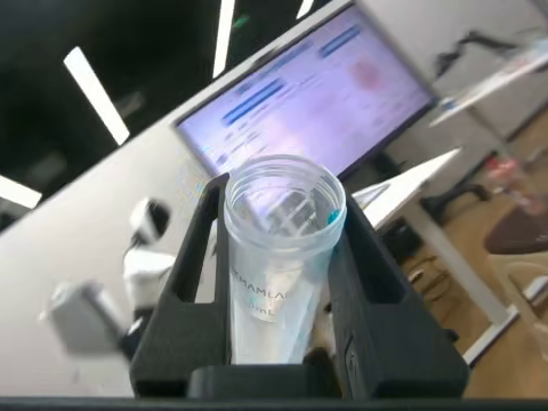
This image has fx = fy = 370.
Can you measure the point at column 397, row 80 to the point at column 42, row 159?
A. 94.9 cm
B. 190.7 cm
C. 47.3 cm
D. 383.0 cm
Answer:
D. 383.0 cm
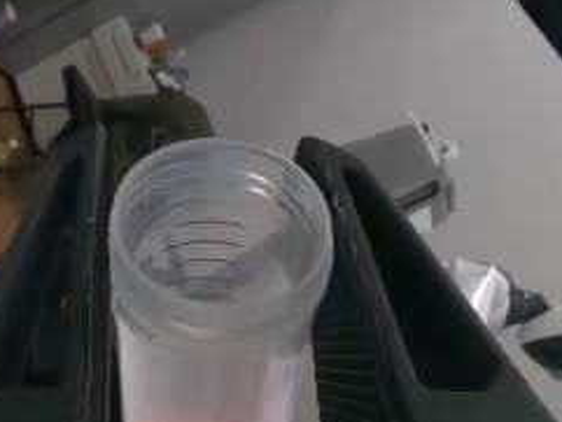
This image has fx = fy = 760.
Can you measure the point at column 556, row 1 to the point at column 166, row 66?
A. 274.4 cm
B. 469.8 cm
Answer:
A. 274.4 cm
